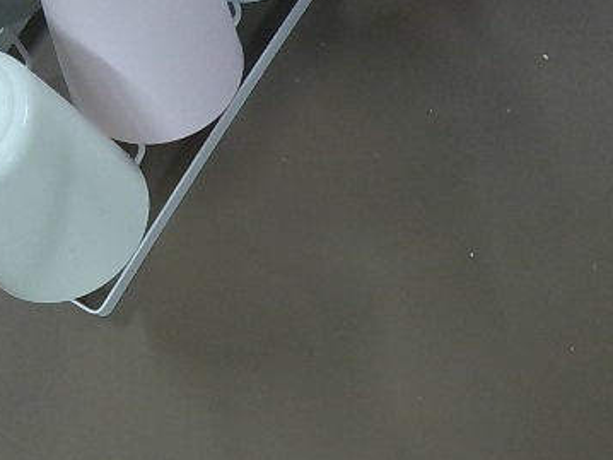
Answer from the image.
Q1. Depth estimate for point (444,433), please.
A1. Around 15.0 in.

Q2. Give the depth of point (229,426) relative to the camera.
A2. Around 15.2 in.

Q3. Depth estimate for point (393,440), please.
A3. Around 15.0 in.

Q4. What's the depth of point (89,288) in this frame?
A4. Around 12.2 in.

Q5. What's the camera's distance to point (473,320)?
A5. Around 15.4 in.

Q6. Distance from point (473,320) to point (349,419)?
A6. Around 3.1 in.

